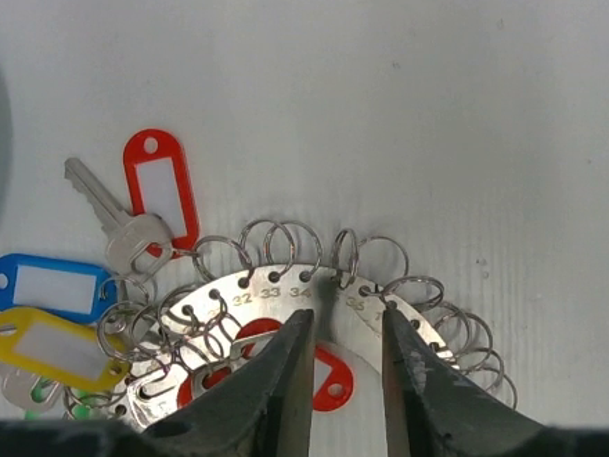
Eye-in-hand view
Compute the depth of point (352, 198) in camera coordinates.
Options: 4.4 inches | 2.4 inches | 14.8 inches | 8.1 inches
8.1 inches
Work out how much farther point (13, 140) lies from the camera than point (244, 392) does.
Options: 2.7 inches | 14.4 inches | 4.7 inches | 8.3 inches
4.7 inches
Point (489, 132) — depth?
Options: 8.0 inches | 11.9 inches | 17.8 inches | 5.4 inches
8.0 inches
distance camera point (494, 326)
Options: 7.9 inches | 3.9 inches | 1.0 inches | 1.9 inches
7.9 inches
